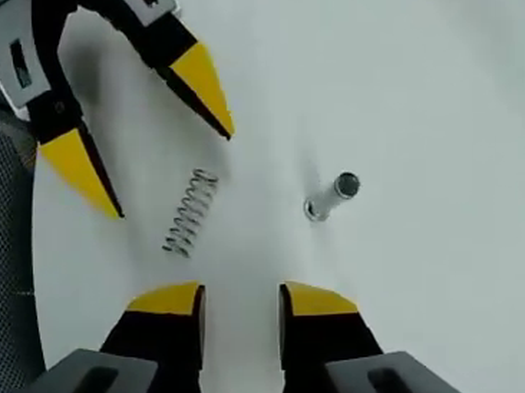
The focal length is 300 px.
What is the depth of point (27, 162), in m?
0.208
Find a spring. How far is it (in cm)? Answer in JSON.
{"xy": [192, 210], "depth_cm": 18.0}
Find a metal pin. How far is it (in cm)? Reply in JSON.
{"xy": [344, 187], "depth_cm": 12.4}
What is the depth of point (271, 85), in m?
0.213
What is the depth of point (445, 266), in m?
0.160
